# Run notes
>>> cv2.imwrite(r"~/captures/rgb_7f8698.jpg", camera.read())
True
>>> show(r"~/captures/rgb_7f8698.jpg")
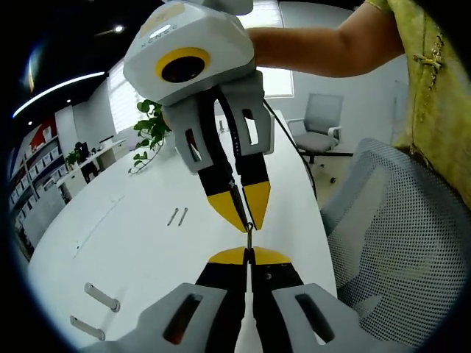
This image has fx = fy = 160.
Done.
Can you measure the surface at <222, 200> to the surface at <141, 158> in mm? around 607 mm
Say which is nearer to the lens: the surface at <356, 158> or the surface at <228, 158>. the surface at <356, 158>
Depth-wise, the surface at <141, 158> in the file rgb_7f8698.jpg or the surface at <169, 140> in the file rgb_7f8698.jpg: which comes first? the surface at <141, 158> in the file rgb_7f8698.jpg
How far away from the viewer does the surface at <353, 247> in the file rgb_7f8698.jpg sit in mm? around 173 mm
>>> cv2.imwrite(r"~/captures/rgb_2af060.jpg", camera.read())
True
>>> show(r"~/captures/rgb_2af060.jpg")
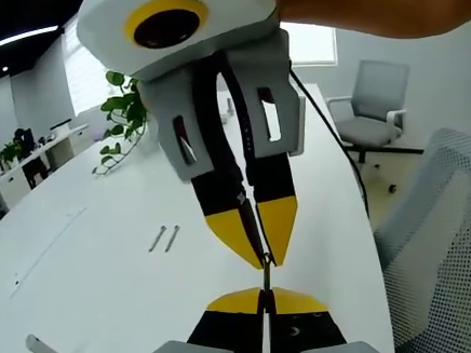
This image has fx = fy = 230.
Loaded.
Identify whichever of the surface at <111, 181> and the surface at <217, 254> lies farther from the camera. the surface at <111, 181>
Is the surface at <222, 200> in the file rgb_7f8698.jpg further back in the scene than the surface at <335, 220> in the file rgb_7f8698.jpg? no
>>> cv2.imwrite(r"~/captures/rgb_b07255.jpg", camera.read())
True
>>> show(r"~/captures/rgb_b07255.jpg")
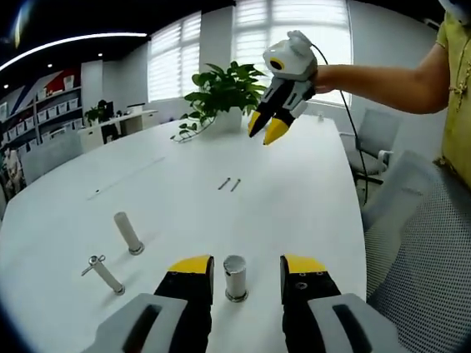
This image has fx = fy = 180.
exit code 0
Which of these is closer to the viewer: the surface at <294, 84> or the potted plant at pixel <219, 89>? the surface at <294, 84>
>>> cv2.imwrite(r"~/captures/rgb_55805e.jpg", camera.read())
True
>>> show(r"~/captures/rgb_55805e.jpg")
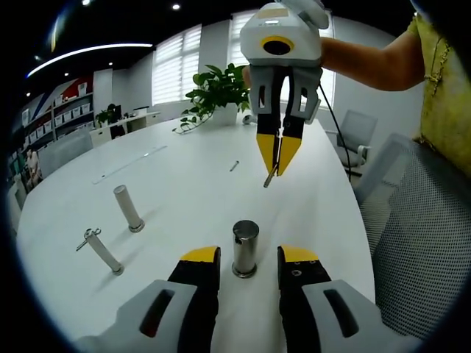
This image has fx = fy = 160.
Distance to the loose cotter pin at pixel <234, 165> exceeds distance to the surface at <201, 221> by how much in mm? around 155 mm
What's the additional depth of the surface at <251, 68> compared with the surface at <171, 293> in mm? around 92 mm
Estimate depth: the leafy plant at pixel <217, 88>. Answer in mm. around 659 mm
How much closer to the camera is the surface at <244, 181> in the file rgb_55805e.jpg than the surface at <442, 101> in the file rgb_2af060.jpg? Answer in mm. 1207 mm
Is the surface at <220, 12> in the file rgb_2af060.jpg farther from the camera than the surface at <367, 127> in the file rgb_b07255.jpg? no
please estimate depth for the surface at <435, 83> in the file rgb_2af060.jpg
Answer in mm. around 1455 mm
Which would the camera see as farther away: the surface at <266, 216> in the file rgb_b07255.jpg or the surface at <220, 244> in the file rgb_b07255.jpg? the surface at <266, 216> in the file rgb_b07255.jpg
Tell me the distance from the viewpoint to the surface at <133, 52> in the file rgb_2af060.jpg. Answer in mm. around 72 mm
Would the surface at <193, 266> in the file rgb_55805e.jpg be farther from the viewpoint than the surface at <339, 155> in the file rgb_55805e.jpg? no
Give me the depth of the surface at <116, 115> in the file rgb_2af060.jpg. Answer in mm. around 645 mm
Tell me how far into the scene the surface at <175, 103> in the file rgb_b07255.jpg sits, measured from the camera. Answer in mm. around 3136 mm
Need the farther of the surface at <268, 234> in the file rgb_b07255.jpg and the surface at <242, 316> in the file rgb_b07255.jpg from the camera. the surface at <268, 234> in the file rgb_b07255.jpg
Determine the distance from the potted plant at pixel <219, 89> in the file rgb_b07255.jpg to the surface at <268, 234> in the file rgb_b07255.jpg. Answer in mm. around 677 mm
